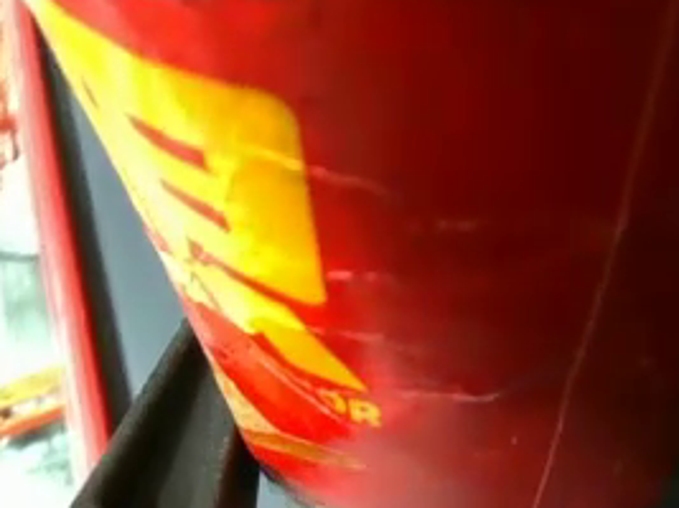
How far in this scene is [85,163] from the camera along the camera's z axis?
311mm

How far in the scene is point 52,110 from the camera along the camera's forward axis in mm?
329

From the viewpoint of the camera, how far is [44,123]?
0.326 meters

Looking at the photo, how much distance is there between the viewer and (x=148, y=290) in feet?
0.909

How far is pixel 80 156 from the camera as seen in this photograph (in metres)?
0.313
